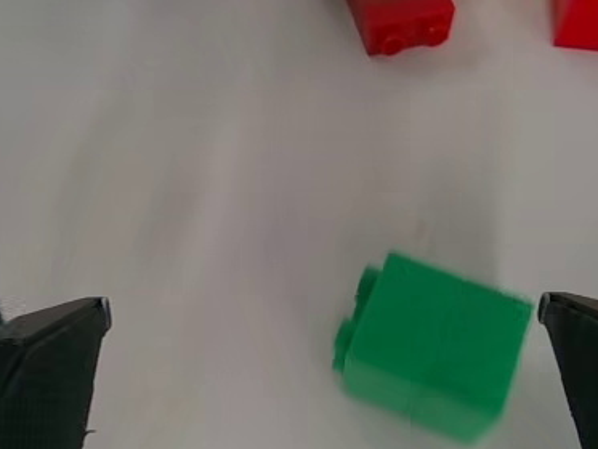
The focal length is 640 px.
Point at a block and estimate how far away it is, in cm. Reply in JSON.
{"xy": [427, 348], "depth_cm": 15.0}
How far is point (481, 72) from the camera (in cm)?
22.7
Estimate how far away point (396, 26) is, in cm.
22.0
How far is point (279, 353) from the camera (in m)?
0.18
